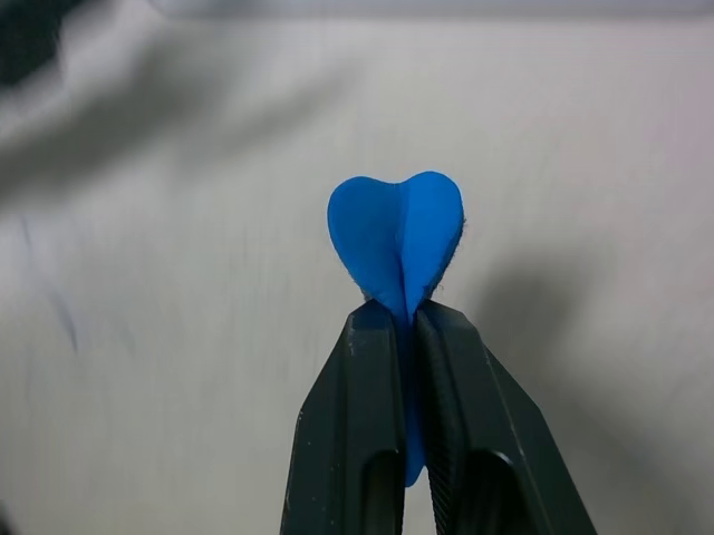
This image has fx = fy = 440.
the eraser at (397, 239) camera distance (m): 0.10
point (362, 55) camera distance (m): 0.21
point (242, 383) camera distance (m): 0.16
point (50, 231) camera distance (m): 0.21
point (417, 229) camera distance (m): 0.10
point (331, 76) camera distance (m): 0.21
